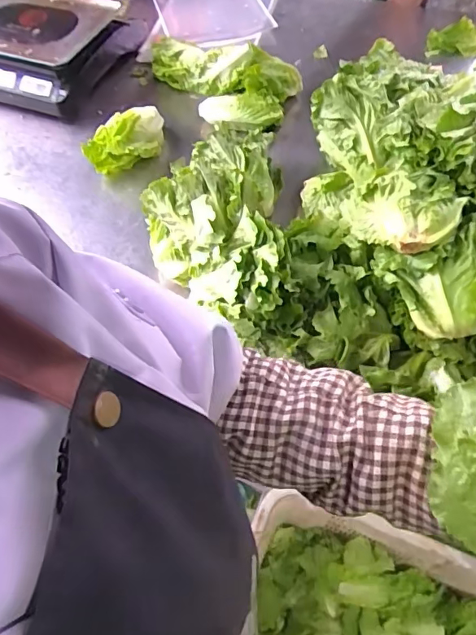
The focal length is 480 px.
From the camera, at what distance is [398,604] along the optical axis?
1014mm

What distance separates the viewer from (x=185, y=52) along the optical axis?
887mm

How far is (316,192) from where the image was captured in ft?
2.446

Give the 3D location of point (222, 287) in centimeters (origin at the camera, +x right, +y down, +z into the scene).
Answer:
(-1.9, -3.6, 56.7)

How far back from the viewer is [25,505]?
0.627 feet

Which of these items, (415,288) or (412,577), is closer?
(415,288)

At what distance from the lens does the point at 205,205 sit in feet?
1.869

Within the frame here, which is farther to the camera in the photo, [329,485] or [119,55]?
[119,55]

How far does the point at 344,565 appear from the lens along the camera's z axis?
1083 mm

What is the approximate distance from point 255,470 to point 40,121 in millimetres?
847

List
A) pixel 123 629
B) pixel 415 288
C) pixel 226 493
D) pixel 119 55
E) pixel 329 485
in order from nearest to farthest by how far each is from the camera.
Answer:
pixel 123 629, pixel 226 493, pixel 329 485, pixel 415 288, pixel 119 55

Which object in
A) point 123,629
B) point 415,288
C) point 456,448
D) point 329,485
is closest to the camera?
point 123,629

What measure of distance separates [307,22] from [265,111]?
0.395 metres

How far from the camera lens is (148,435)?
0.237 metres

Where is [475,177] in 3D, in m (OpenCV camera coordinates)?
(0.298, -0.177, 0.597)

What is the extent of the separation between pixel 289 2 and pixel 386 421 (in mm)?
1133

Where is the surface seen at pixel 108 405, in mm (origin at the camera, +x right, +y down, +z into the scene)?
(-58, 39, 219)

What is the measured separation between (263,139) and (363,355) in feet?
1.381

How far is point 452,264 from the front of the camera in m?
0.570

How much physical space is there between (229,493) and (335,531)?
939mm

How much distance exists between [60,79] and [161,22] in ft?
1.040

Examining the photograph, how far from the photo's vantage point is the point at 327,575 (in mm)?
1095

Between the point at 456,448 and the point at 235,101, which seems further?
the point at 235,101
